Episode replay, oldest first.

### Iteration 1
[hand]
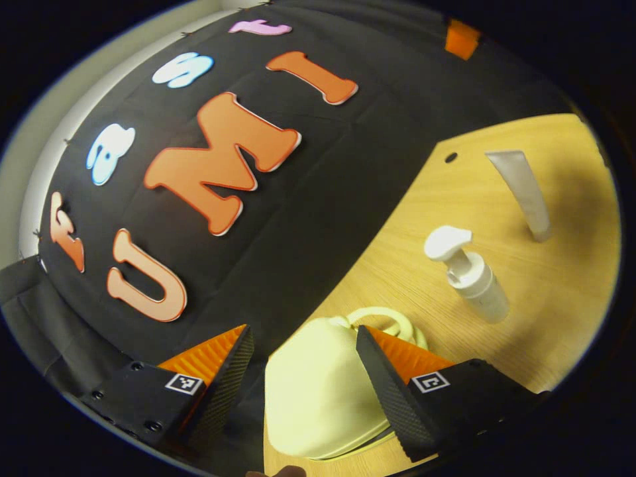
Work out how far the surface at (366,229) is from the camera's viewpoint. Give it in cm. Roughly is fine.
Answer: 65
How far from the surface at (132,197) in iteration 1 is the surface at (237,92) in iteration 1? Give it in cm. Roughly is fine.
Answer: 46
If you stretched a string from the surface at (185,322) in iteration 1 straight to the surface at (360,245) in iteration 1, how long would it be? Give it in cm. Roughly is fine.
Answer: 65

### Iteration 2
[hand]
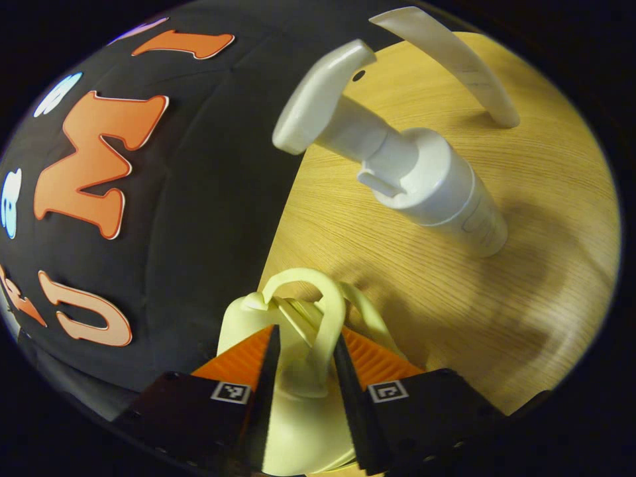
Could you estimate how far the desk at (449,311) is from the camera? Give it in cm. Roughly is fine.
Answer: 17

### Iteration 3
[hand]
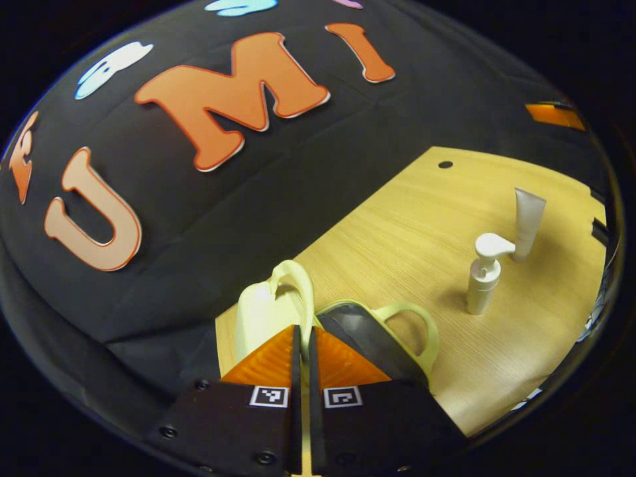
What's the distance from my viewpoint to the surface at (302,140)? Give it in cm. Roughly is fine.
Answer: 47
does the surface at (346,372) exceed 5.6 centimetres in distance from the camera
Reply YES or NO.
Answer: YES

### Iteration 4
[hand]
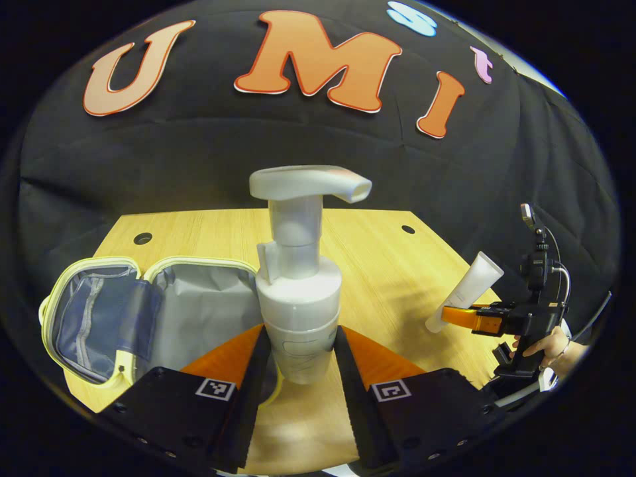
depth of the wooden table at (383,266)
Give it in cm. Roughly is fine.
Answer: 55
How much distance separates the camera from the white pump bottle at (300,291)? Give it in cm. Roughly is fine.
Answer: 10
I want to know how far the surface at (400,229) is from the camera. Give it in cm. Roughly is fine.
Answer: 74
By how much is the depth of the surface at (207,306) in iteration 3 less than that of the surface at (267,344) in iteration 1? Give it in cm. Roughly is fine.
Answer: 12
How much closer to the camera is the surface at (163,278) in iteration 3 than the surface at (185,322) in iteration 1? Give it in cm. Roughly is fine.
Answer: 9
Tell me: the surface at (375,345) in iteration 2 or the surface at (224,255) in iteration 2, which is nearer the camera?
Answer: surface at (375,345) in iteration 2
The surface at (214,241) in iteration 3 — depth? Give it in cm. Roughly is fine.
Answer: 48
